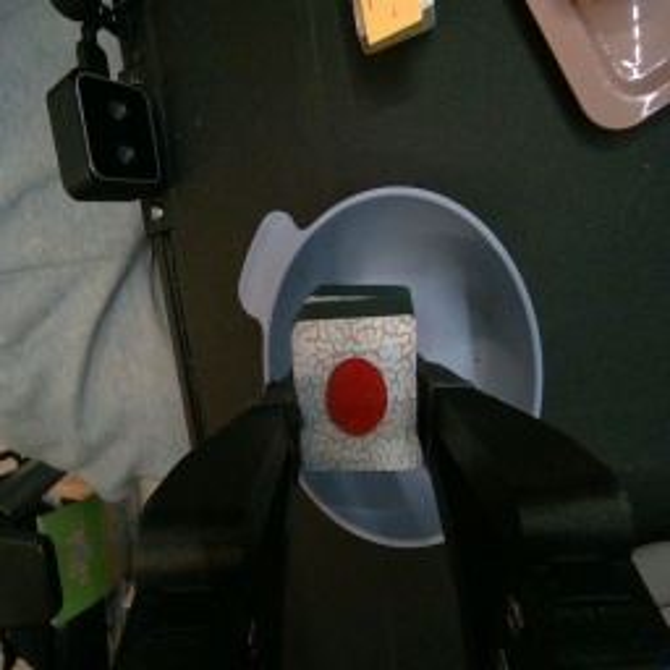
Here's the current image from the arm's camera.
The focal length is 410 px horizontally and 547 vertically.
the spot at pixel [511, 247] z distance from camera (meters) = 0.243
